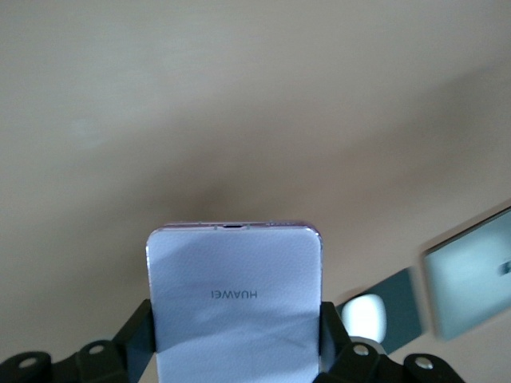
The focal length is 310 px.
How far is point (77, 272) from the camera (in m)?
0.37
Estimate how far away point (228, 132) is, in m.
0.37
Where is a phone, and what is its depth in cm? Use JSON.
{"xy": [235, 286], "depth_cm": 12.9}
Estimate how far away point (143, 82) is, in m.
0.33
